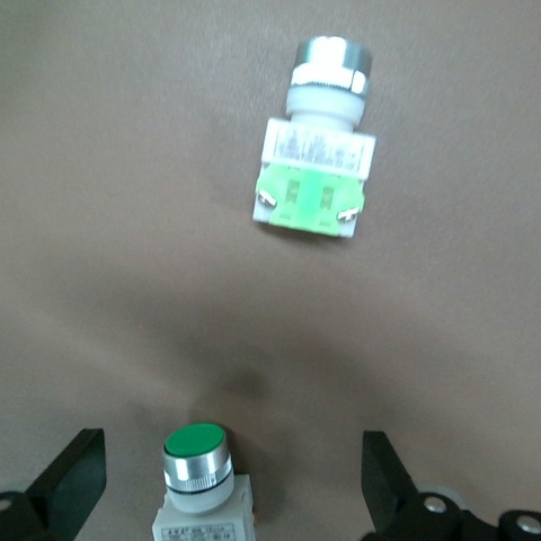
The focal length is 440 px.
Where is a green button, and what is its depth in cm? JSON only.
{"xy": [200, 438], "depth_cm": 18.0}
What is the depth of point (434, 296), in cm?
17.8
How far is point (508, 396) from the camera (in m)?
0.184
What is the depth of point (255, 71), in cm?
16.8
